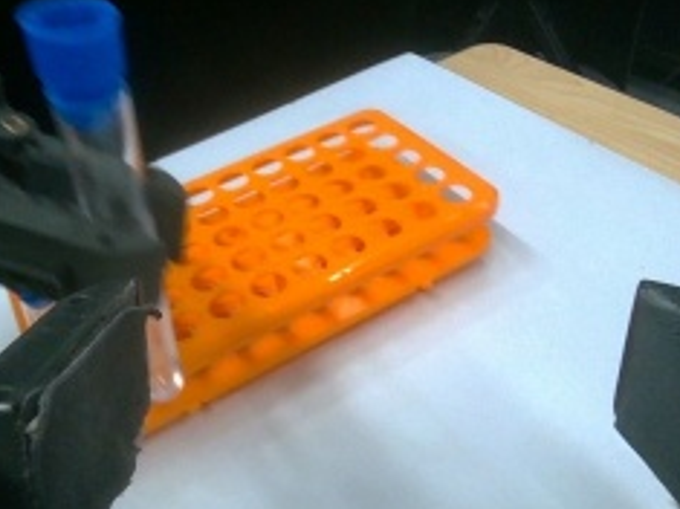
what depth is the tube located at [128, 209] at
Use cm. Somewhere near 13.1 cm.
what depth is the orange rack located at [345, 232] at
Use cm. Somewhere near 32.3 cm.
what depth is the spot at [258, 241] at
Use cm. Somewhere near 32.4 cm.
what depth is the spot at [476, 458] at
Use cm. Somewhere near 27.5 cm.
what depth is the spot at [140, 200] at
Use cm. Somewhere near 13.3 cm.
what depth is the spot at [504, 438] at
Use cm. Somewhere near 28.1 cm.
